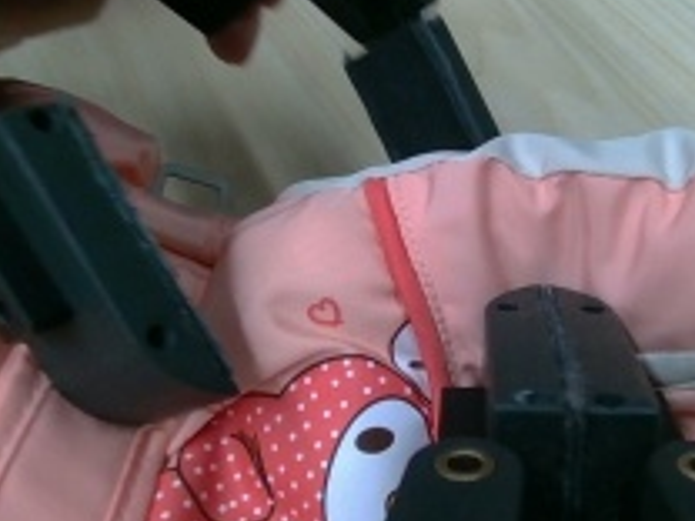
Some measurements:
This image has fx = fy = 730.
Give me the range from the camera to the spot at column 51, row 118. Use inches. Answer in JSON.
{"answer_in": 3.9}
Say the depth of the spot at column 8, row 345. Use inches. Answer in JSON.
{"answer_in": 4.9}
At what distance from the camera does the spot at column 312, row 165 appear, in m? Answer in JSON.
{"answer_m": 0.213}
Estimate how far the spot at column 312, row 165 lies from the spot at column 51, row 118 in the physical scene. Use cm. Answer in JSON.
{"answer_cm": 11.7}
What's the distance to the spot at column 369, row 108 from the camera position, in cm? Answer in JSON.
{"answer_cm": 16.4}
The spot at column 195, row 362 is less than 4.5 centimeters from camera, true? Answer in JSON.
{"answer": false}
